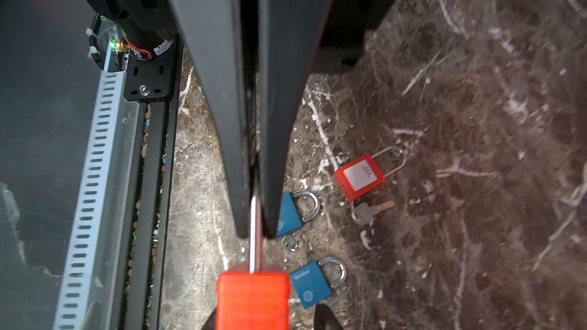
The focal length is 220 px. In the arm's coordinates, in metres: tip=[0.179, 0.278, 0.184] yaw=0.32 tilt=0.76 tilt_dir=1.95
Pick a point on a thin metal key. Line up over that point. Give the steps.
Thin metal key: at (288, 241)
Going straight down, the gripper lands at: (266, 316)
Gap right in the image ≈ 0.017 m
Gap up in the image ≈ 0.041 m
Image right, in the arm's axes = (cos(yaw), sin(yaw)) = (cos(0.32), sin(0.32)) = (0.949, 0.315)
Image up, in the arm's axes = (-sin(yaw), cos(yaw)) = (-0.315, 0.949)
Move = gap right * image right + gap up * image up = 0.017 * (0.949, 0.315) + 0.041 * (-0.315, 0.949) = (0.003, 0.044) m
New position = tip + move = (0.179, 0.278) + (0.003, 0.044) = (0.182, 0.322) m
Distance to move = sqrt(0.003^2 + 0.044^2) = 0.044 m
Lined up before moving (within 0.02 m)? 0.044 >= 0.02, so no
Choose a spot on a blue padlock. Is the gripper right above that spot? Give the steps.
Blue padlock: at (312, 288)
Going straight down, the gripper lands at: (266, 316)
Gap right in the image ≈ 0.042 m
Gap up in the image ≈ -0.007 m (measured in the arm's xy plane; from this camera angle, the point appears above the landing spot)
Image right, in the arm's axes = (cos(yaw), sin(yaw)) = (cos(0.32), sin(0.32)) = (0.949, 0.315)
Image up, in the arm's axes = (-sin(yaw), cos(yaw)) = (-0.315, 0.949)
Move = gap right * image right + gap up * image up = 0.042 * (0.949, 0.315) + (-0.007) * (-0.315, 0.949) = (0.042, 0.007) m
New position = tip + move = (0.179, 0.278) + (0.042, 0.007) = (0.221, 0.285) m
Distance to move = sqrt(0.042^2 + 0.007^2) = 0.043 m
Lined up (within 0.02 m)? 0.043 >= 0.02, so no
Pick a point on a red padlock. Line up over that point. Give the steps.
Red padlock: at (358, 177)
Going straight down, the gripper lands at: (266, 316)
Gap right in the image ≈ 0.102 m
Gap up in the image ≈ 0.110 m
Image right, in the arm's axes = (cos(yaw), sin(yaw)) = (cos(0.32), sin(0.32)) = (0.949, 0.315)
Image up, in the arm's axes = (-sin(yaw), cos(yaw)) = (-0.315, 0.949)
Move = gap right * image right + gap up * image up = 0.102 * (0.949, 0.315) + 0.110 * (-0.315, 0.949) = (0.062, 0.137) m
New position = tip + move = (0.179, 0.278) + (0.062, 0.137) = (0.241, 0.415) m
Distance to move = sqrt(0.062^2 + 0.137^2) = 0.150 m
Lined up before moving (within 0.02 m)? 0.150 >= 0.02, so no
